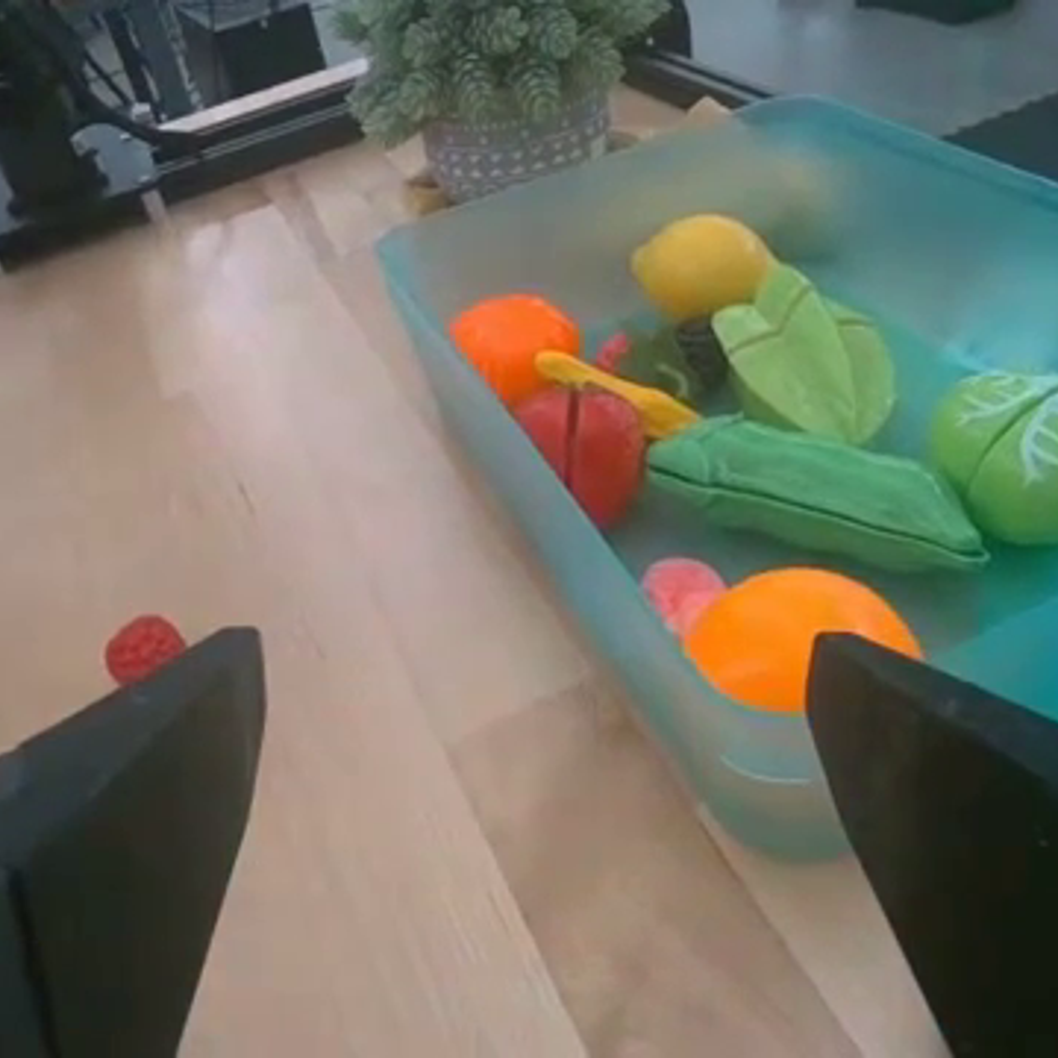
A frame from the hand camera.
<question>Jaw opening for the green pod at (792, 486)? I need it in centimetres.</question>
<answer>3.1 centimetres</answer>
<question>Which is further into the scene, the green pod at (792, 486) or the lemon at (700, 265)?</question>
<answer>The lemon</answer>
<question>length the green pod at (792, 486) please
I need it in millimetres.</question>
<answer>93 millimetres</answer>
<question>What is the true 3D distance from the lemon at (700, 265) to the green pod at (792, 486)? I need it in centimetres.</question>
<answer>12.2 centimetres</answer>
